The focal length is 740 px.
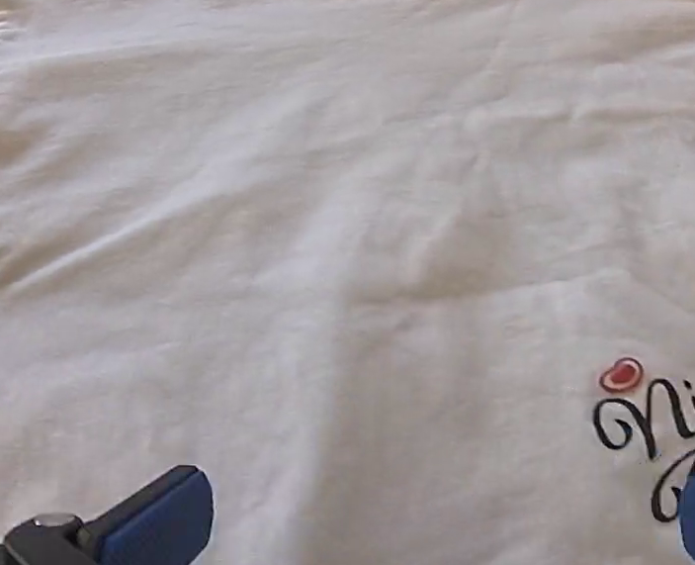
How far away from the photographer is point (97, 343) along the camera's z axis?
0.21m

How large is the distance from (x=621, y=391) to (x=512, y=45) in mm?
192

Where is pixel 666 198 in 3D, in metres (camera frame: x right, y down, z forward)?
(0.120, -0.033, 0.260)

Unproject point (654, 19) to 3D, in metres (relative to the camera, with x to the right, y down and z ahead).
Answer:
(0.159, -0.142, 0.350)

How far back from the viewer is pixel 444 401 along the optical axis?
0.20 m

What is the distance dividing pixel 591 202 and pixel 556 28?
0.13m

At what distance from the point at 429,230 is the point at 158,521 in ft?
0.49

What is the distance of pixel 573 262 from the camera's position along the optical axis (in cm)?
23.7

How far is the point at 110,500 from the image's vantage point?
7.00 inches

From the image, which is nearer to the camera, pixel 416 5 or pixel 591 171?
pixel 591 171

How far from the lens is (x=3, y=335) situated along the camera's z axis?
0.688ft

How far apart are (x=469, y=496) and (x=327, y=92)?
178 millimetres

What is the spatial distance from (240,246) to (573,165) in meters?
0.13

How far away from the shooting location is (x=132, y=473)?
0.18m

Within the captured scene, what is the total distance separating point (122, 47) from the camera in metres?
0.31

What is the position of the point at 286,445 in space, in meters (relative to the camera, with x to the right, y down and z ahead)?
(-0.017, 0.042, 0.190)

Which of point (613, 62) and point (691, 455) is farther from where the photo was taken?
point (613, 62)

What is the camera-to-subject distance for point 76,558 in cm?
8.7

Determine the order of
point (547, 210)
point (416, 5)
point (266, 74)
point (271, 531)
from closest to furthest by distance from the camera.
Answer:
point (271, 531) → point (547, 210) → point (266, 74) → point (416, 5)

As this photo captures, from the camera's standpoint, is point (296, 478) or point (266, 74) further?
point (266, 74)

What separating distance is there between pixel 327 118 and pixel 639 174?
4.87 inches

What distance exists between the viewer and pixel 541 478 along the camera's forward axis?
0.19 m

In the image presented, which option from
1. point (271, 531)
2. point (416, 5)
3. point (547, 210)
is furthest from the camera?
point (416, 5)
